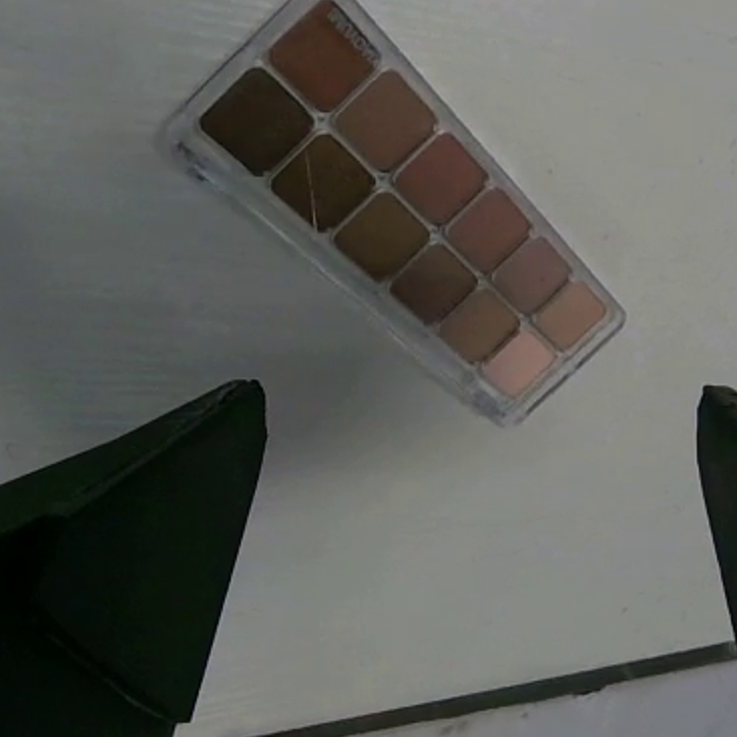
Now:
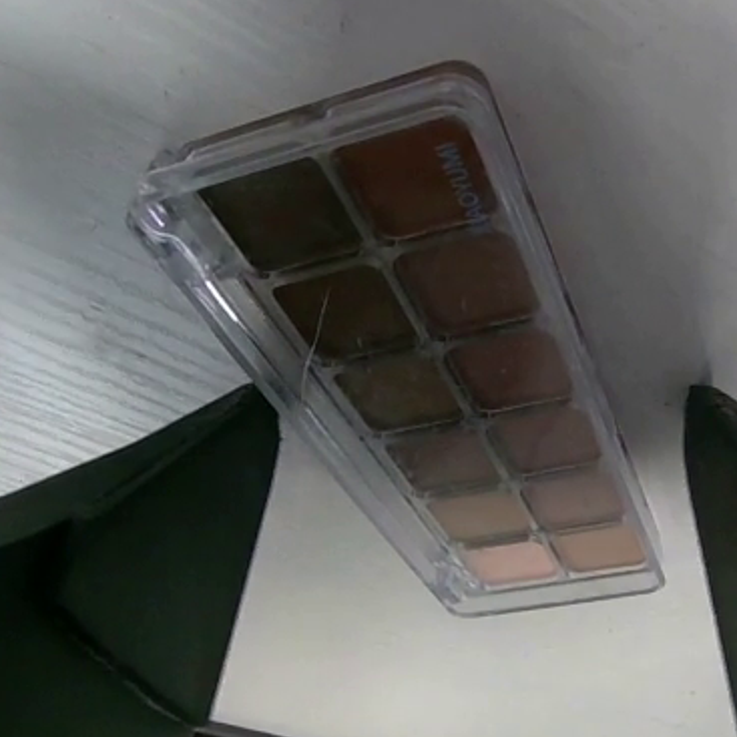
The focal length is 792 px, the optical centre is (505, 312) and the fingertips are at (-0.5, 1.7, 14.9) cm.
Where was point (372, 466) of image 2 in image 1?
[391, 313]
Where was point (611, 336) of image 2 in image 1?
[490, 125]
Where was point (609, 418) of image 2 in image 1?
[522, 191]
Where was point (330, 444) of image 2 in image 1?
[360, 300]
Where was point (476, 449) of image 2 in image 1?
[452, 262]
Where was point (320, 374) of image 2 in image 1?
[325, 244]
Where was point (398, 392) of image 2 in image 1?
[381, 235]
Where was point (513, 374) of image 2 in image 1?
[444, 181]
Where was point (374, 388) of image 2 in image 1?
[364, 239]
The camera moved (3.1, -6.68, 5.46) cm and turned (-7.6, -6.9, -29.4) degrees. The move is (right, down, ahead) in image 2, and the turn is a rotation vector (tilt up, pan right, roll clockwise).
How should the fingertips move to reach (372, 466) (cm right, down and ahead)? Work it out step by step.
In image 1: (391, 313)
Lens distortion: small
With the camera's turn undone = (391, 313) rotated by (7.6, 6.9, 29.4) degrees = (523, 180)
Shift in y = 180 - 466 = -286 px
Pixels from centre = 180 - 312 = -132 px
Depth = (focal length · move down - pixels from centre · move ahead) / shift = (792 · (-6.68) - (-132) · 5.46) / (-286) = (-5290.56 - (-720.72)) / (-286) = -4569.84 / (-286) = 16.0 cm
Right of the camera = (x - centre x) · depth / focal length = (372 - 505) · 16.0 / 792 = -2.7 cm
Down from the camera = (y - centre y) · depth / focal length = (466 - 312) · 16.0 / 792 = 3.1 cm
From the fingertips = (right, down, depth) - fingertips = (-2.7, 3.1, 16.0) - (-0.5, 1.7, 14.9) = (-2.2, 1.4, 1.1) cm
If I closed now, would that point be between the fingertips? maybe
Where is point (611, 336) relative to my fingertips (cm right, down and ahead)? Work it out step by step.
In image 1: (490, 125)
Lens distortion: small
With the camera's turn undone = (490, 125) rotated by (7.6, 6.9, 29.4) degrees = (709, 54)
Shift in y = 54 - 336 = -282 px
Pixels from centre = 54 - 312 = -258 px
Depth = (focal length · move down - pixels from centre · move ahead) / shift = (792 · (-6.68) - (-258) · 5.46) / (-282) = (-5290.56 - (-1408.68)) / (-282) = -3881.88 / (-282) = 13.8 cm
Right of the camera = (x - centre x) · depth / focal length = (611 - 505) · 13.8 / 792 = 1.8 cm
Down from the camera = (y - centre y) · depth / focal length = (336 - 312) · 13.8 / 792 = 0.4 cm
From the fingertips = (right, down, depth) - fingertips = (1.8, 0.4, 13.8) - (-0.5, 1.7, 14.9) = (2.3, -1.3, -1.1) cm
If I closed now, would that point be between the fingertips? maybe
